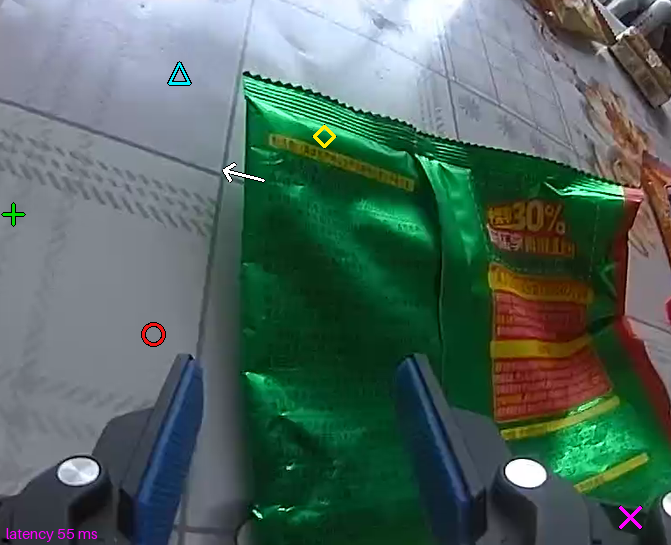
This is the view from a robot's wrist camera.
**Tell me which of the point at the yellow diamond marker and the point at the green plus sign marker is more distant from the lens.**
the point at the yellow diamond marker

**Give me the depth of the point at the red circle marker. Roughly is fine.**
about 0.13 m

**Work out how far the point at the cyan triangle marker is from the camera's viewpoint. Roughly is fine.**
about 0.17 m

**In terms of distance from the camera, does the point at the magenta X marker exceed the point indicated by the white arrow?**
no

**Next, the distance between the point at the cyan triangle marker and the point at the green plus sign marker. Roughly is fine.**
about 0.08 m

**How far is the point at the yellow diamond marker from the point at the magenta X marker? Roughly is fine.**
about 0.13 m

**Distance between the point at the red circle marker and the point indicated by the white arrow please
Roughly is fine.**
about 0.06 m

